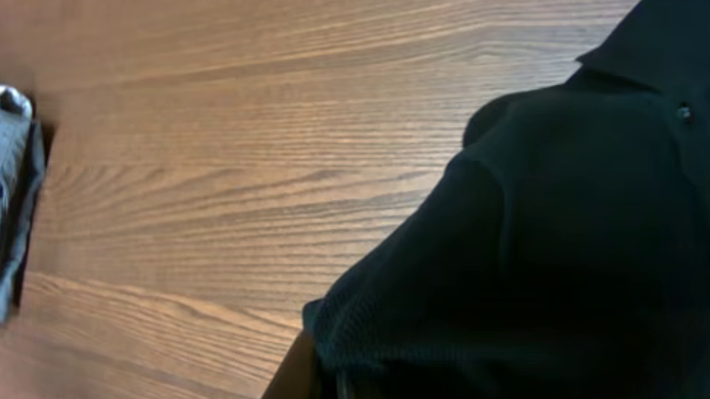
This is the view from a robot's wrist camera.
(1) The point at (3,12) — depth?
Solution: It's roughly 0.594 metres from the lens.
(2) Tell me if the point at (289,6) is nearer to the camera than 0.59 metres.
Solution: yes
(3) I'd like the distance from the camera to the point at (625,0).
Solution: Looks like 0.309 metres.
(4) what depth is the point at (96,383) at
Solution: Roughly 0.496 metres.
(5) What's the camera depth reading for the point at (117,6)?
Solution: Around 0.505 metres.
